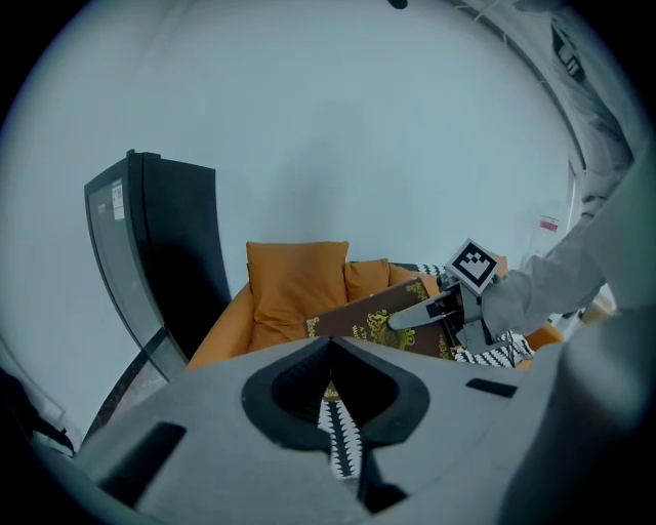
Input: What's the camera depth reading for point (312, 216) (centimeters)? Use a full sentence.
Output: Seen from the camera, point (312, 216) lies at a depth of 55.7 centimeters.
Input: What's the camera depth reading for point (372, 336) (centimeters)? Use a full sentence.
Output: Seen from the camera, point (372, 336) lies at a depth of 24.3 centimeters.
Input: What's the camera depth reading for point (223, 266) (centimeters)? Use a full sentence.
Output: Seen from the camera, point (223, 266) lies at a depth of 59.6 centimeters.
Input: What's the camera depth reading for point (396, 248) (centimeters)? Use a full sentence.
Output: Seen from the camera, point (396, 248) lies at a depth of 63.4 centimeters.
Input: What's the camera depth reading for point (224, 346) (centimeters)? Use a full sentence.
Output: Seen from the camera, point (224, 346) lies at a depth of 33.8 centimeters.
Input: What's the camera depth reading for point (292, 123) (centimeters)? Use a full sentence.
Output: Seen from the camera, point (292, 123) lies at a depth of 42.3 centimeters.
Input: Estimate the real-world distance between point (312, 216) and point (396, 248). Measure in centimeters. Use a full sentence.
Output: As the crow flies, point (312, 216) to point (396, 248) is 37.7 centimeters.
